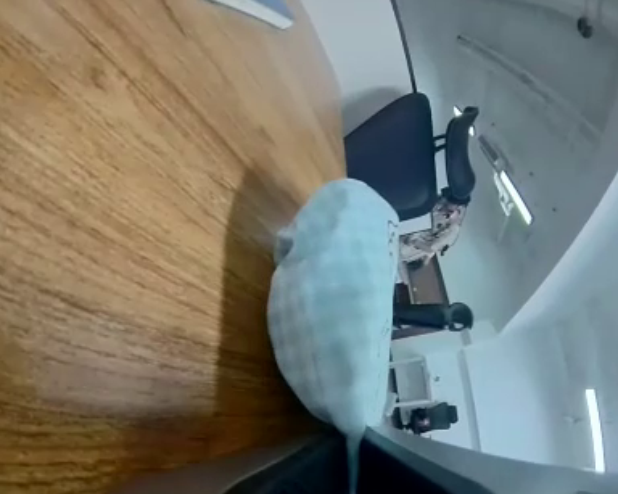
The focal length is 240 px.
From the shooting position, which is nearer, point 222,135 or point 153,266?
point 153,266

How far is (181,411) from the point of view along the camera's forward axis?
0.206 feet

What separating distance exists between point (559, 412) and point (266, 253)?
16.336ft

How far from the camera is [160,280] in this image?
0.08 meters

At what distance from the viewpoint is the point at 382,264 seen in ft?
0.37

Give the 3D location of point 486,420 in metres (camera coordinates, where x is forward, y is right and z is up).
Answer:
(2.534, 2.800, -2.686)

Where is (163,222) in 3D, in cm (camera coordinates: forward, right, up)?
(8.3, -5.1, 1.0)

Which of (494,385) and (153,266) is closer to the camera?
(153,266)

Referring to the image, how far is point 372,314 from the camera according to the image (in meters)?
0.10

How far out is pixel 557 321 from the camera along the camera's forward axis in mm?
2506

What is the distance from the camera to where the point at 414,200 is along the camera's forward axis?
0.96 meters

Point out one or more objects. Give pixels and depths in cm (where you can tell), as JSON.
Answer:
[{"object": "table", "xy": [34, 221]}, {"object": "pouch", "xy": [330, 308], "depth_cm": 10.5}]

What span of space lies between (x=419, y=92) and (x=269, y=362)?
2.745ft

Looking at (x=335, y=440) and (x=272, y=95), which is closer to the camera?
(x=335, y=440)

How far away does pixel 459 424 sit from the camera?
8.990ft

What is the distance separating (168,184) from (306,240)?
0.06 m

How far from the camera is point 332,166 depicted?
34.3 centimetres

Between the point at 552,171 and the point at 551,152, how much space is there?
276 mm
